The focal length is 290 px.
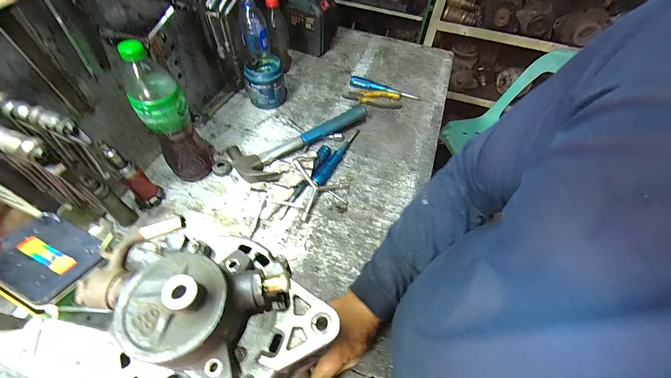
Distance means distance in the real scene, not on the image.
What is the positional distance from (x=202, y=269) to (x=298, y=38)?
80.6 centimetres

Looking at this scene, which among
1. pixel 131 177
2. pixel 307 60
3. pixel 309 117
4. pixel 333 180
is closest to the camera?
pixel 131 177

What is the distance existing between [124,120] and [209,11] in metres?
0.252

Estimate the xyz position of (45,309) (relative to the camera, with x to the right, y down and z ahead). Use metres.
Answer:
(-0.343, 0.143, 0.340)

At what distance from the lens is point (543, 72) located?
1277 mm

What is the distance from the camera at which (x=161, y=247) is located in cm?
23.6

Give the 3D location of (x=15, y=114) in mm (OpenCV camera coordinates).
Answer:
(-374, -87, 337)

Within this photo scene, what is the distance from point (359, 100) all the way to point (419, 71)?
24.9 centimetres

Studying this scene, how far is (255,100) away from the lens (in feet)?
2.353

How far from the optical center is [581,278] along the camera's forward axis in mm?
179

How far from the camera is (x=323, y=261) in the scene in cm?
51.9

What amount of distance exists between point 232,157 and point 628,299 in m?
0.609

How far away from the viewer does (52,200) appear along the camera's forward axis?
44.5 cm

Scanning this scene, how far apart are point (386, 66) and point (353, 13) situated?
819 millimetres

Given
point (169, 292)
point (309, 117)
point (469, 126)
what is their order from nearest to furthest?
point (169, 292)
point (309, 117)
point (469, 126)

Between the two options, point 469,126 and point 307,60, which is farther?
point 469,126

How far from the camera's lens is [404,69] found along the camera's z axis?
0.862 meters

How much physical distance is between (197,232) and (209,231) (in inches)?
0.81

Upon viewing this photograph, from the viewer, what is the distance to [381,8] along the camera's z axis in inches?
55.63

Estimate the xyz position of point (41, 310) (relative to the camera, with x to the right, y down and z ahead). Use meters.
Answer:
(-0.346, 0.142, 0.338)

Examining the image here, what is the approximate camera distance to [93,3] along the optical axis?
1.373 ft

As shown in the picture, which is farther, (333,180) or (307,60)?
(307,60)
